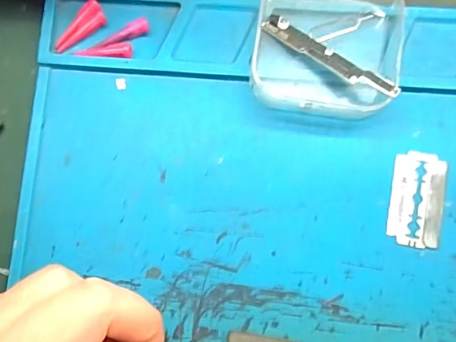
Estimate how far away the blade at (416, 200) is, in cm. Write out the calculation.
Edges: (425, 152), (411, 248)
Real span ≈ 4.3 cm
Apparent span = √((425 - 411)² + (248 - 152)²) = 97 px
Focal length ≈ 460 px
Distance = focal length × real span / apparent span = 460 × 4.3 / 97 = 20.4 cm
